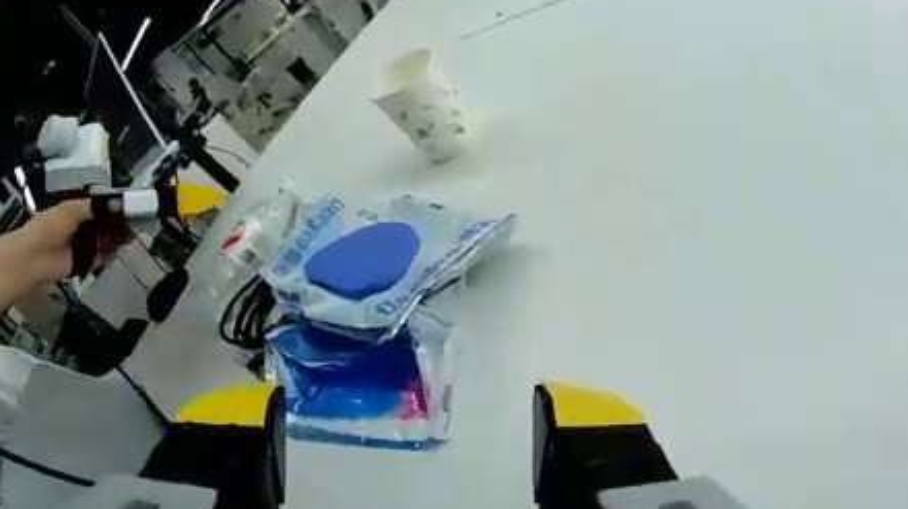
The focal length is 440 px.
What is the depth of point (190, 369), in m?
0.415
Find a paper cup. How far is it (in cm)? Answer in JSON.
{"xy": [415, 97], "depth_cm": 32.9}
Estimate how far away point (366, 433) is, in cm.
21.7
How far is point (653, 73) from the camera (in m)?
0.272
